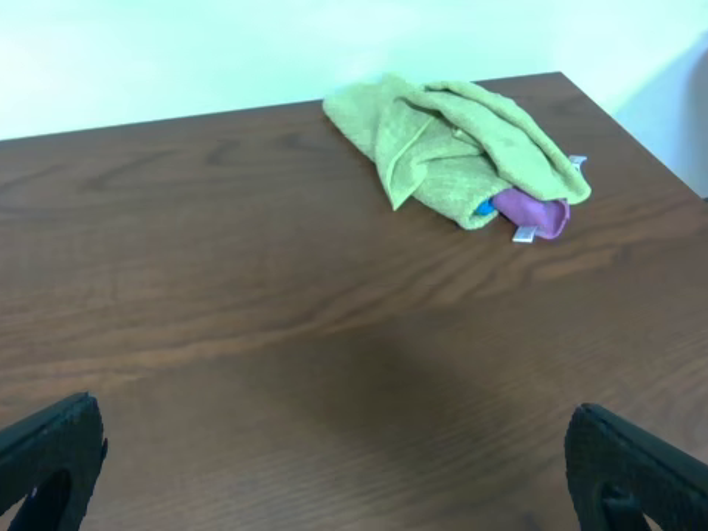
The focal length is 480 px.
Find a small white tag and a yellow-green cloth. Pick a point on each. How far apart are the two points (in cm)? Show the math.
Small white tag: pixel (522, 236), depth ≈ 49.3 cm
Yellow-green cloth: pixel (455, 145), depth ≈ 49.8 cm
Offset in the image plane ≈ 11.8 cm
Depth offset = 49.8 - 49.3 = 0.5 cm
Straight-line distance = √(offset in the image plane² + depth offset²) = √(11.8² + 0.5²) = 11.8 cm
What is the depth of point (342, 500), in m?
0.338
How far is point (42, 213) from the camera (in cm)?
49.1
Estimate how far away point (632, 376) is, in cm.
41.2
